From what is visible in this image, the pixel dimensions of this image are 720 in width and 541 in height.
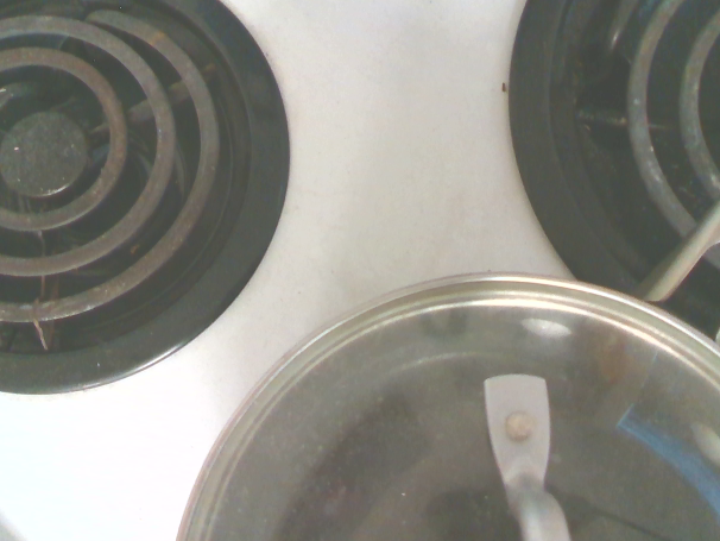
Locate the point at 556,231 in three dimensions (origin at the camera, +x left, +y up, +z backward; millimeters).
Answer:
(-77, 15, -285)

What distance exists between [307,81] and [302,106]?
0.037ft

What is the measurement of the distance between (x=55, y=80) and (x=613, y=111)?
0.227 m

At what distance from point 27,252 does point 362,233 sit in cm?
13.1

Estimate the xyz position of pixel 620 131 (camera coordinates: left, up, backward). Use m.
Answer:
(-0.104, 0.055, -0.288)

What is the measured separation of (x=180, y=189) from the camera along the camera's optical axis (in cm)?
28.9

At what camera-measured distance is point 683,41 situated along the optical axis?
0.284 meters

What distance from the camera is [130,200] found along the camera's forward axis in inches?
11.33

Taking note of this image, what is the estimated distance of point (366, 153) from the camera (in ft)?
0.976

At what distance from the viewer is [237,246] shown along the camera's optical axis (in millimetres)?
286

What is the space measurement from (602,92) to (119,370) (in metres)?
0.220

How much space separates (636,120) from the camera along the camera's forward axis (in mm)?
281

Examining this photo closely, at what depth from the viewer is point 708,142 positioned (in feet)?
0.913

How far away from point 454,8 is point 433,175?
7.4 cm

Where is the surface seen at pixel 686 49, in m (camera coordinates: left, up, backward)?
(-0.128, 0.087, -0.284)

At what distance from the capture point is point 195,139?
0.292 metres

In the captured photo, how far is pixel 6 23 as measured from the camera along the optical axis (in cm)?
29.4

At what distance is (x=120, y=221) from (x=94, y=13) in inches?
3.53
